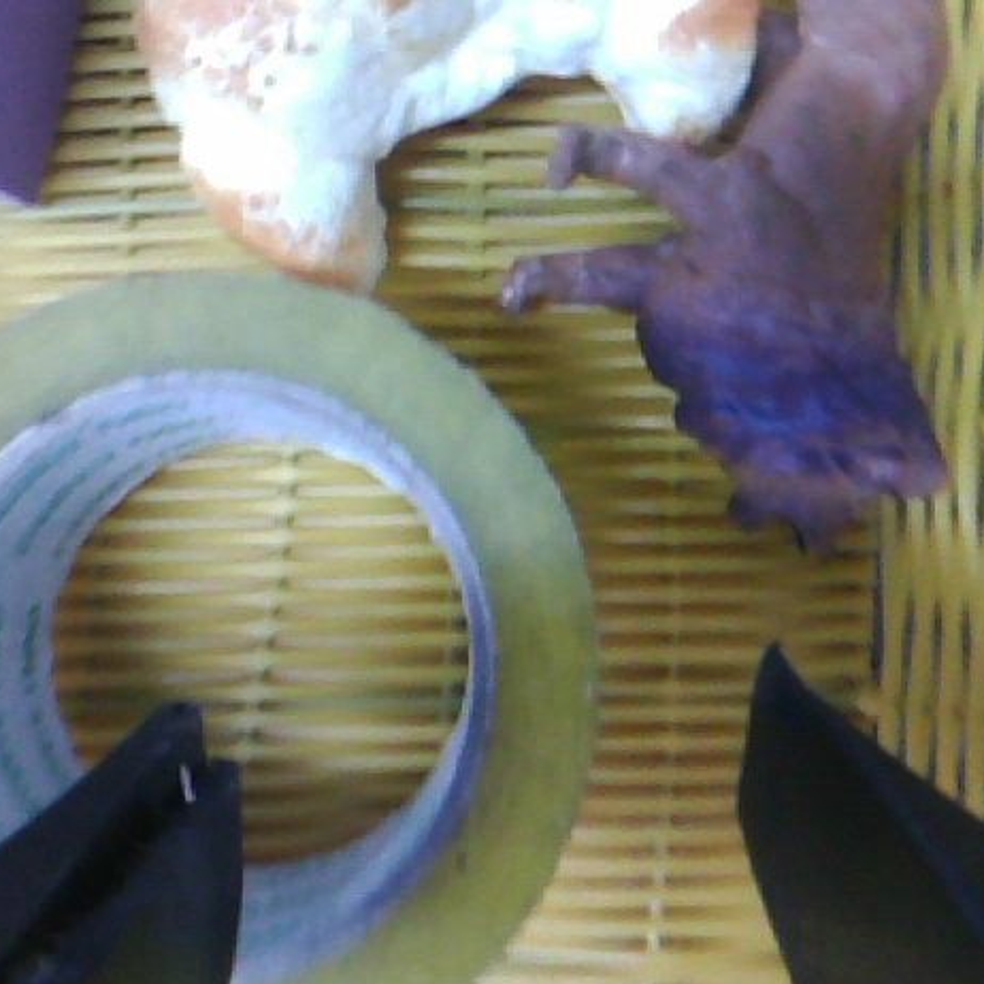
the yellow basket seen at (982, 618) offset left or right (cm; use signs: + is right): +8.1
